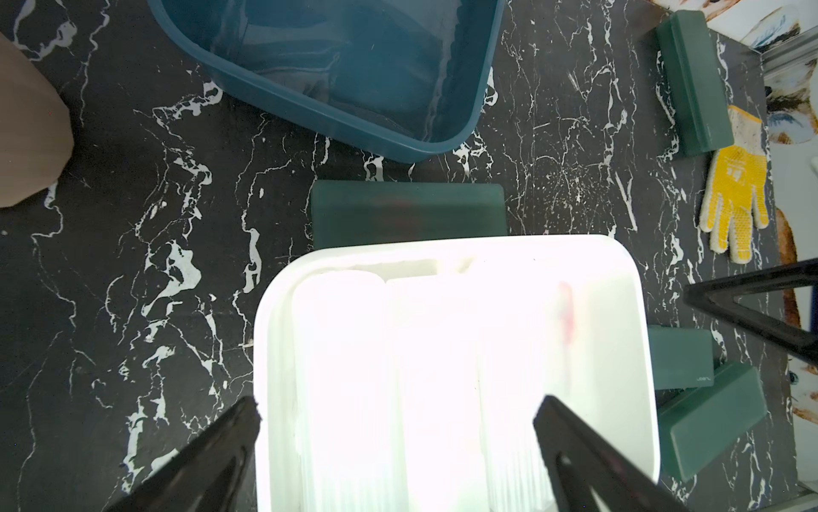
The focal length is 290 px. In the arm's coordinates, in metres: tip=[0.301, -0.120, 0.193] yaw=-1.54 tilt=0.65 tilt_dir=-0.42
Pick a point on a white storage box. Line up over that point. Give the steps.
White storage box: pixel (272, 336)
Going straight down, the gripper lands at: (346, 339)
Offset right in the image: about -0.051 m
Offset up in the image: about 0.008 m
Image right, in the arm's axes = (cos(yaw), sin(yaw)) = (cos(-1.54), sin(-1.54)) = (0.031, -1.000)
Image up, in the arm's axes = (-sin(yaw), cos(yaw)) = (1.000, 0.031)
Move = offset right * image right + offset up * image up = -0.051 * (0.031, -1.000) + 0.008 * (1.000, 0.031) = (0.006, 0.051) m
New position = tip + move = (0.301, -0.120) + (0.006, 0.051) = (0.307, -0.069) m
Length of the move = sqrt(0.006^2 + 0.051^2) = 0.051 m
Lined up before the move (within 0.02 m)? 0.051 >= 0.02, so no
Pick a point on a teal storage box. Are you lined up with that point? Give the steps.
Teal storage box: pixel (310, 100)
Going straight down, the gripper lands at: (346, 339)
Offset right in the image: about -0.031 m
Offset up in the image: about 0.161 m
Image right, in the arm's axes = (cos(yaw), sin(yaw)) = (cos(-1.54), sin(-1.54)) = (0.031, -1.000)
Image up, in the arm's axes = (-sin(yaw), cos(yaw)) = (1.000, 0.031)
Move = offset right * image right + offset up * image up = -0.031 * (0.031, -1.000) + 0.161 * (1.000, 0.031) = (0.160, 0.036) m
New position = tip + move = (0.301, -0.120) + (0.160, 0.036) = (0.461, -0.084) m
Length of the move = sqrt(0.160^2 + 0.036^2) = 0.164 m
Lined up (within 0.02 m)? 0.164 >= 0.02, so no
